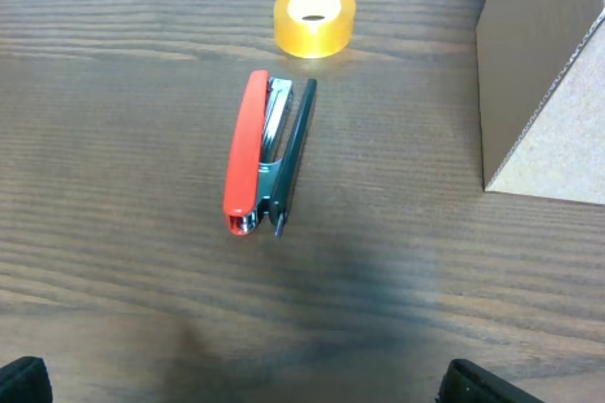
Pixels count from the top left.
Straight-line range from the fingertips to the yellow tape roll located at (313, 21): 233 mm.
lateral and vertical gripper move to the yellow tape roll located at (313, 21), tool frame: Right 45 mm; up 77 mm.
